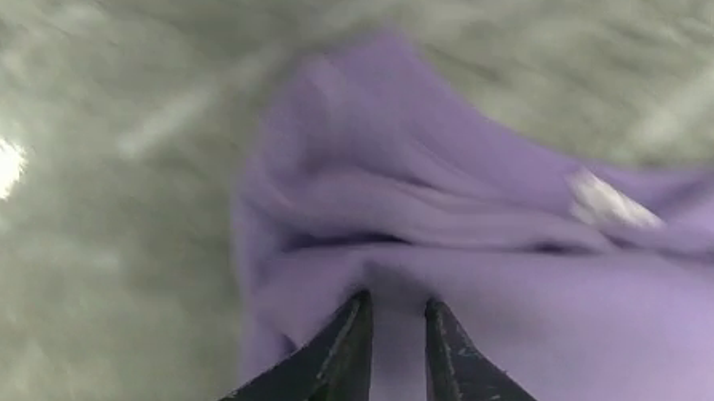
Relative to the jaws, the side-to-side position of the lavender cloth at x=692, y=315 is 9.5 centimetres to the right.
